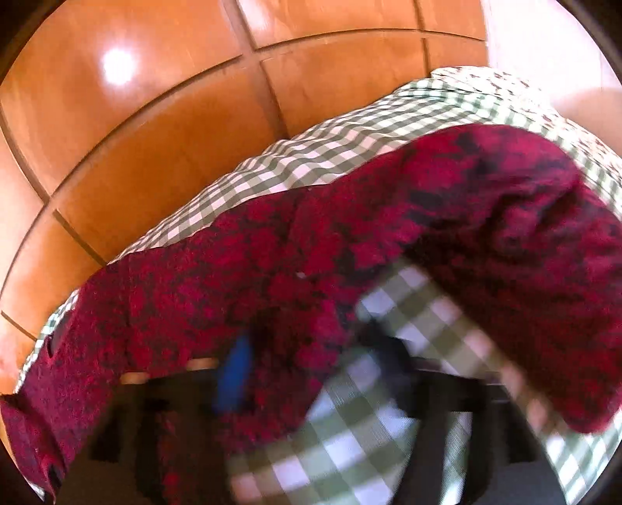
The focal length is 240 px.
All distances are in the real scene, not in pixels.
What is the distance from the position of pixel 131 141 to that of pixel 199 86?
0.415 ft

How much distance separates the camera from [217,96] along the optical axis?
10.62 inches

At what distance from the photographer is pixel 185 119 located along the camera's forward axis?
0.269 metres

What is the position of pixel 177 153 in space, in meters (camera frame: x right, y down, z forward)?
(-0.200, -0.164, 0.293)

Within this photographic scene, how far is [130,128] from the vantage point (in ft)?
0.756

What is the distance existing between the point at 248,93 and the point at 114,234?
0.311 m

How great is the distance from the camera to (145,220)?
31.7 cm

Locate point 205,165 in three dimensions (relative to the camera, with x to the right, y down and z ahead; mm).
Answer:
(-165, -153, 327)

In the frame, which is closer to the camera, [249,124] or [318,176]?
[318,176]

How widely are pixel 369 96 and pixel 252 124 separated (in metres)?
0.223

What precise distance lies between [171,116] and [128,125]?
69mm

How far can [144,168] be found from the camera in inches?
10.88

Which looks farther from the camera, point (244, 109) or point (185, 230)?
point (244, 109)

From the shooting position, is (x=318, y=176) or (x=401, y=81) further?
(x=401, y=81)

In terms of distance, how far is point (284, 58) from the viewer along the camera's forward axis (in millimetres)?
265

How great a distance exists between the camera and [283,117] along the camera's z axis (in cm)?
33.1

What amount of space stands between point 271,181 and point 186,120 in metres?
0.210

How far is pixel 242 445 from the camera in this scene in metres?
0.084

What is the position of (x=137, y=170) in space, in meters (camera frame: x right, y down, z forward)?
(-0.260, -0.140, 0.272)

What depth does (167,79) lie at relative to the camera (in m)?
0.213

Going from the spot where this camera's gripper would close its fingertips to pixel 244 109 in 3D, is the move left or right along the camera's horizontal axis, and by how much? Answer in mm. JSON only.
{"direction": "left", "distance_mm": 103}

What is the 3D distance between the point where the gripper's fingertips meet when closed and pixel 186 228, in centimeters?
15.4

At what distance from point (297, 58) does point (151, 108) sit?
0.756 ft

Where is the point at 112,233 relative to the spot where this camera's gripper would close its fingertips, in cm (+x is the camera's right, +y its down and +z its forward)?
(-32.7, -8.6, 16.5)
